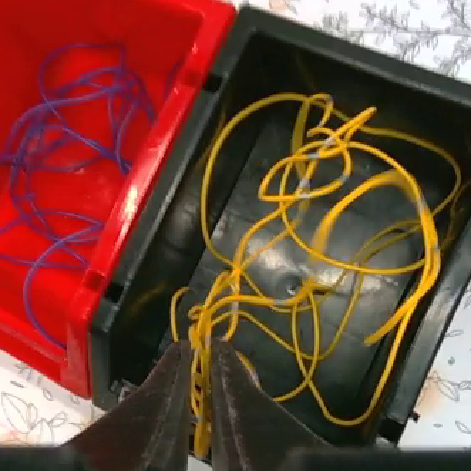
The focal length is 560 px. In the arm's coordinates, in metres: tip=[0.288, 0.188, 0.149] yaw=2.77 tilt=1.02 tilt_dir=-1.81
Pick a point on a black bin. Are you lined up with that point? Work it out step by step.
Black bin: pixel (269, 56)
Where the gripper would land if lowered straight down: (259, 356)
Offset right in the picture ≈ 0.014 m
Offset up in the picture ≈ 0.119 m
Picture right, in the arm's axes = (cos(yaw), sin(yaw)) = (cos(2.77), sin(2.77)) = (-0.932, 0.363)
Picture up, in the arm's axes = (-sin(yaw), cos(yaw)) = (-0.363, -0.932)
Move = offset right * picture right + offset up * picture up = 0.014 * (-0.932, 0.363) + 0.119 * (-0.363, -0.932) = (-0.056, -0.106) m
Goal = tip + move = (0.288, 0.188) + (-0.056, -0.106) = (0.232, 0.082) m
Length of the move = sqrt((-0.056)^2 + (-0.106)^2) = 0.120 m
Lined up (within 0.02 m)? 0.120 >= 0.02, so no
